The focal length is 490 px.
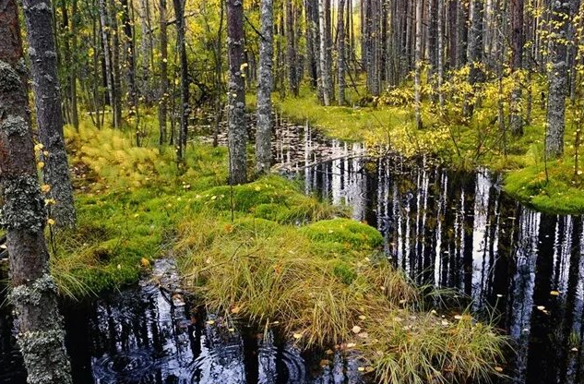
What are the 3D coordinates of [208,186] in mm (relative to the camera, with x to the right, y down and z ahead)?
(-1733, -108, 10264)

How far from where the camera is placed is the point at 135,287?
6.85 metres

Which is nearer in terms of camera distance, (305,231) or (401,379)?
(401,379)

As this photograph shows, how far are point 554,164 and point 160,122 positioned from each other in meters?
9.85

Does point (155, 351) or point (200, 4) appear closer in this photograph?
point (155, 351)

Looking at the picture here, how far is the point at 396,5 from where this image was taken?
2933cm

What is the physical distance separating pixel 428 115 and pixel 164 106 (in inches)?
374

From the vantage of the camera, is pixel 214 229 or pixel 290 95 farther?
pixel 290 95

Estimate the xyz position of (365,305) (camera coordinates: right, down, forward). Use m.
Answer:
(0.91, 1.38, 5.91)

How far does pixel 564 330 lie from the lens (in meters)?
5.39

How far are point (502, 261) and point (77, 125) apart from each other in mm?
11356

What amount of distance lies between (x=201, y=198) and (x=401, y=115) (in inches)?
515

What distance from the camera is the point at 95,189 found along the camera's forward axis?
10.0 metres

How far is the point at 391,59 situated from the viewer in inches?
1156

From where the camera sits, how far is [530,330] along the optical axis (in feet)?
17.9

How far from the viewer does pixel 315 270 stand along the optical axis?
6.46 m

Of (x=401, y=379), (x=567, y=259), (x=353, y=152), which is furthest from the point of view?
(x=353, y=152)

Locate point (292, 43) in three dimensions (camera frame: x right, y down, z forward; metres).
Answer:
(0.07, -8.85, 28.93)

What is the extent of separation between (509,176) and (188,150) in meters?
8.25

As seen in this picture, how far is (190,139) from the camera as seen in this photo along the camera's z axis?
1501 centimetres

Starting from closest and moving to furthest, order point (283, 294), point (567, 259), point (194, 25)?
point (283, 294) < point (567, 259) < point (194, 25)

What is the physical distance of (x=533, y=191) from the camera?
10372mm

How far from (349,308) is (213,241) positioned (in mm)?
2612
